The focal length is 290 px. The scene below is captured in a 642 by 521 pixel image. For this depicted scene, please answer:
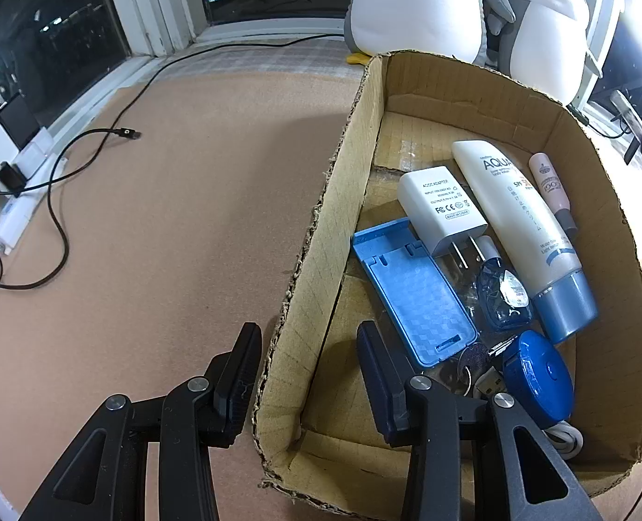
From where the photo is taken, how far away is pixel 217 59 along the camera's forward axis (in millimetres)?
322

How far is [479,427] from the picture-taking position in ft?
0.209

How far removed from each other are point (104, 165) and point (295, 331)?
269 mm

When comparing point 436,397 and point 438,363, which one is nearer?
point 436,397

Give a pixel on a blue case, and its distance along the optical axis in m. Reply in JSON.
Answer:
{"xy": [413, 291], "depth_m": 0.134}

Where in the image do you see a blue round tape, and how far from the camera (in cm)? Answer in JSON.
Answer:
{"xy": [538, 375], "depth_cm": 8.7}

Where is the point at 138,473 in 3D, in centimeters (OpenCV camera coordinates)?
(-4.7, 5.6, 4.8)

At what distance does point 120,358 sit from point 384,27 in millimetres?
379

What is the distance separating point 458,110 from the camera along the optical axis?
199mm

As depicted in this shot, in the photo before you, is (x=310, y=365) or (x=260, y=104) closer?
(x=310, y=365)

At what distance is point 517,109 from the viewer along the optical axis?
0.570 ft

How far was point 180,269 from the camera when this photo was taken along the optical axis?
0.157 meters

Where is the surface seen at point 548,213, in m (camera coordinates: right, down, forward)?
(0.135, -0.027, 0.128)

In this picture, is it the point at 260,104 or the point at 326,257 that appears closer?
the point at 326,257

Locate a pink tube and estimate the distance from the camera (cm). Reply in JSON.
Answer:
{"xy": [548, 184], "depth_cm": 15.7}

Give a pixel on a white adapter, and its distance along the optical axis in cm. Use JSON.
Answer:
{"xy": [441, 207], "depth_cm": 14.0}

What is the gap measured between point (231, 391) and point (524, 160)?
0.264m

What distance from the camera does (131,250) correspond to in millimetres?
165

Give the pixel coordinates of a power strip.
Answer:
[15, 217]

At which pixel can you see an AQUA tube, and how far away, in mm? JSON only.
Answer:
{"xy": [515, 221], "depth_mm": 130}

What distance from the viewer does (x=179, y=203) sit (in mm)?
182

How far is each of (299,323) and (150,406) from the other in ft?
0.181

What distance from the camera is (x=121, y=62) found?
0.321m
